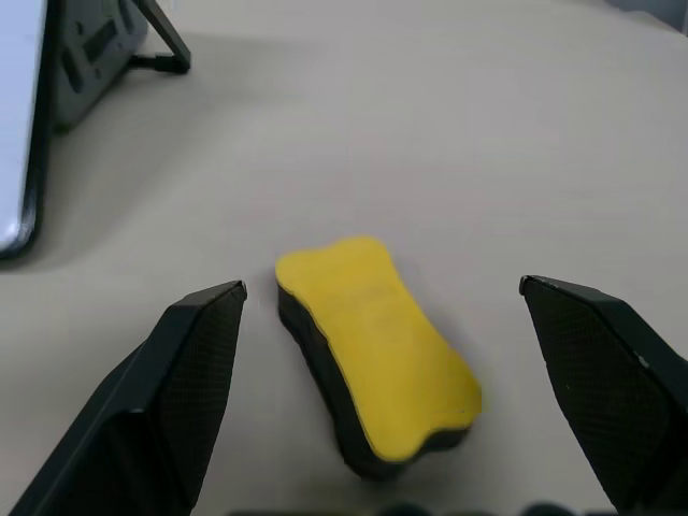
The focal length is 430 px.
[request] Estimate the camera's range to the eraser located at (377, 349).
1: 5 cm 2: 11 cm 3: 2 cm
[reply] 2: 11 cm
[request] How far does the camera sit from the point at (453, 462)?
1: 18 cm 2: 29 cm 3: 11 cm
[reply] 3: 11 cm
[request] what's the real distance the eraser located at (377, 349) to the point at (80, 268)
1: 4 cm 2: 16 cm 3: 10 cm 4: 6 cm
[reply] 3: 10 cm
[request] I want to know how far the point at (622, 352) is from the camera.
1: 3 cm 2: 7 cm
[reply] 2: 7 cm
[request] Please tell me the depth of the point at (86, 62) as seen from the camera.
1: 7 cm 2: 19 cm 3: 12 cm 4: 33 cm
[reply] 2: 19 cm
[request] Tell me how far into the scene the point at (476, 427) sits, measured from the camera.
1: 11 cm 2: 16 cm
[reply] 1: 11 cm
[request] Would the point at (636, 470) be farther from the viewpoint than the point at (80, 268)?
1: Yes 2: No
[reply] 2: No
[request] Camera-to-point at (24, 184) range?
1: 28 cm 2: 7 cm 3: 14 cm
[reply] 3: 14 cm
